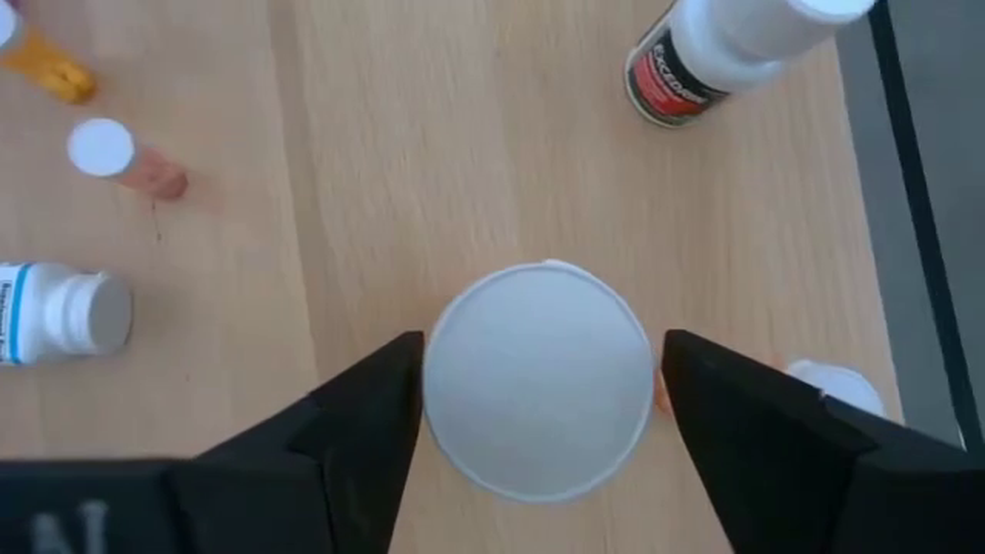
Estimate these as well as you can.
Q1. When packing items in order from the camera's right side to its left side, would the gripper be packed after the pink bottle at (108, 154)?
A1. no

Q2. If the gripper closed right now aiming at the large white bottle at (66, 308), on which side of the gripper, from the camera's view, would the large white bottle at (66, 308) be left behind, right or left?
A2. left

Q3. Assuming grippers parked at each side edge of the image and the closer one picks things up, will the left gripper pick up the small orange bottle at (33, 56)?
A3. yes

